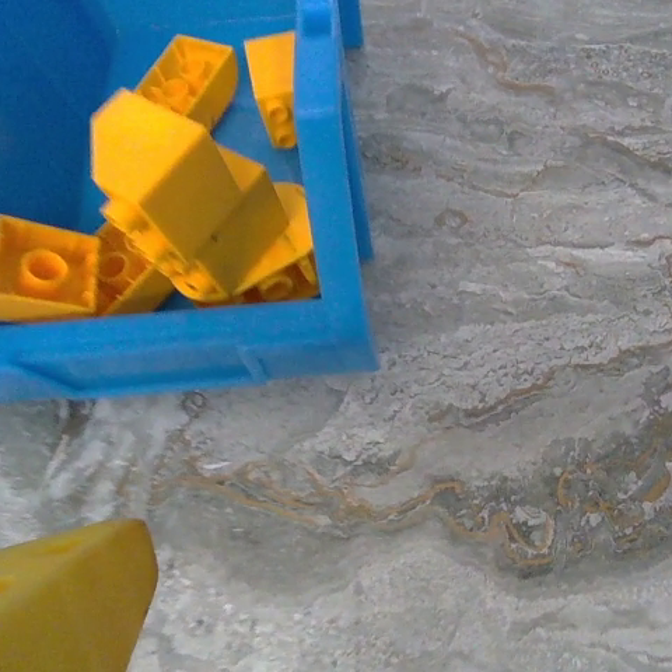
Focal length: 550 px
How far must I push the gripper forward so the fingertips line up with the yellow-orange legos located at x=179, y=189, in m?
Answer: approx. 0.086 metres
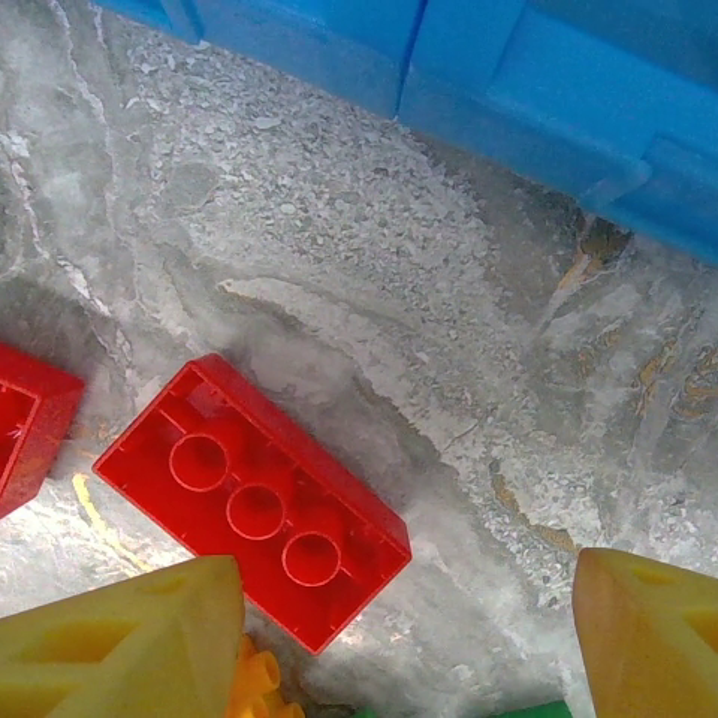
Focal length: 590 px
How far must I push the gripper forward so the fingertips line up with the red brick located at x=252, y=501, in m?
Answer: approx. 0.035 metres
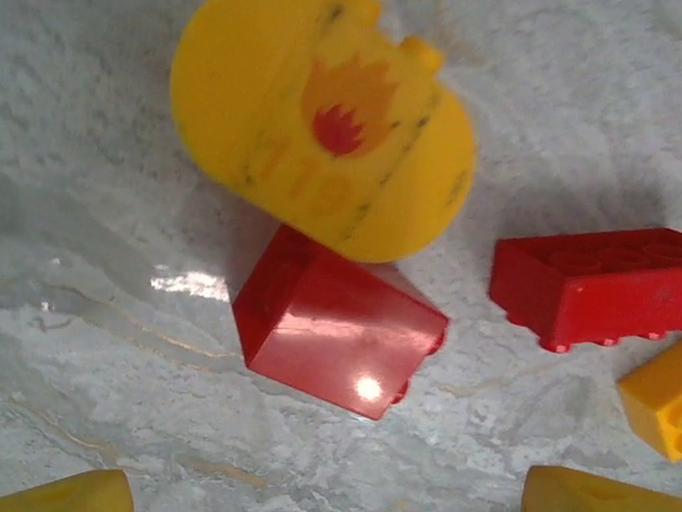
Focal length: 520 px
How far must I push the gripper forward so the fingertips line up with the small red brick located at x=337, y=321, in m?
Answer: approx. 0.032 metres
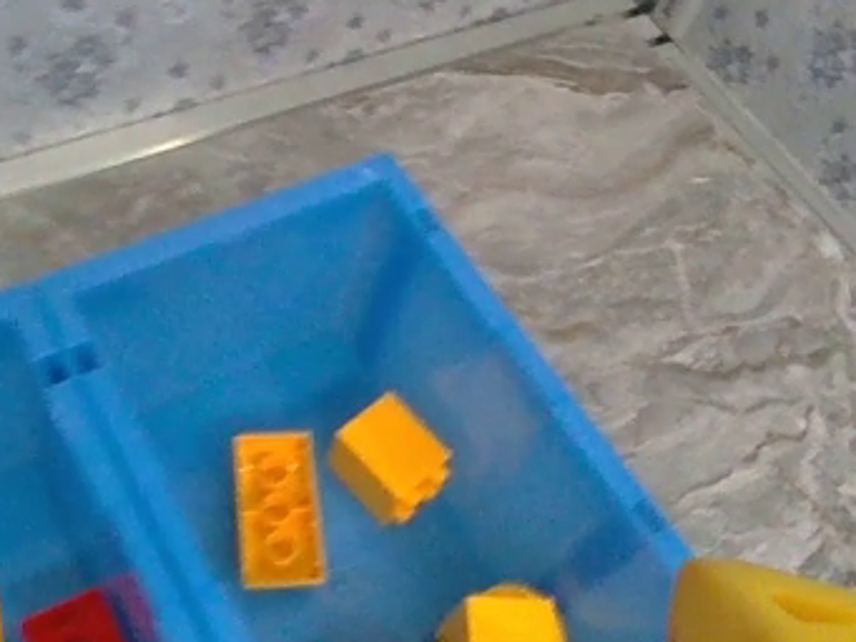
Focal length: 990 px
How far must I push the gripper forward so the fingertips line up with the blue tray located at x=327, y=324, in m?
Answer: approx. 0.337 metres
